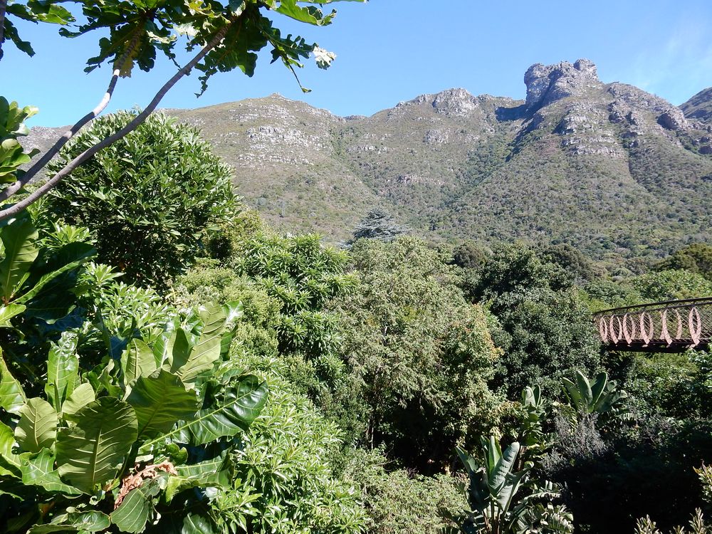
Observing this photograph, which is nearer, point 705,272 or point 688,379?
point 688,379

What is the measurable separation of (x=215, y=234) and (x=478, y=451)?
10.9 m

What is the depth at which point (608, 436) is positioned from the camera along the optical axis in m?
10.4

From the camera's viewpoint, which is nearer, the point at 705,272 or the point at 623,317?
the point at 623,317

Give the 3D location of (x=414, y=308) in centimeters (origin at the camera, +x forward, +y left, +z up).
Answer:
(1305, -207, -147)

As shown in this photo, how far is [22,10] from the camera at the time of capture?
1.42 metres

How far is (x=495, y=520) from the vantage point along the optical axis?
7590 mm

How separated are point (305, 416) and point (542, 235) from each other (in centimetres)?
5010

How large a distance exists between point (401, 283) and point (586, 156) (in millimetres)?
57161

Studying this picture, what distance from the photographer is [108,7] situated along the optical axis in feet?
4.80

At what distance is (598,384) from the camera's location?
1118cm

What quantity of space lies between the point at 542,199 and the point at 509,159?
63.7 feet

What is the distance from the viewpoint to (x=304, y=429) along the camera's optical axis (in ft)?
13.0

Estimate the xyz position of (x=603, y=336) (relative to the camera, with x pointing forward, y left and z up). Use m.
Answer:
(13.87, -9.26, -2.60)

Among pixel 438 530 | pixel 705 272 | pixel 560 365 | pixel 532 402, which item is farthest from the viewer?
pixel 705 272

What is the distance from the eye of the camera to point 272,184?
5644cm

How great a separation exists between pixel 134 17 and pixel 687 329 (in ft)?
39.9

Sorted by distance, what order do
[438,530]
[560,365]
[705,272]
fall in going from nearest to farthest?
[438,530] < [560,365] < [705,272]

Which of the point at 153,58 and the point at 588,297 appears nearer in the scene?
the point at 153,58

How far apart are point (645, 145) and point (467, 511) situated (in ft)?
217

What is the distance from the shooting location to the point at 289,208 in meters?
51.4

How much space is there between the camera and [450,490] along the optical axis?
9898 millimetres

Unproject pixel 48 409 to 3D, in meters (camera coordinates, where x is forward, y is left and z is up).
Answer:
(1.35, 1.12, -0.52)
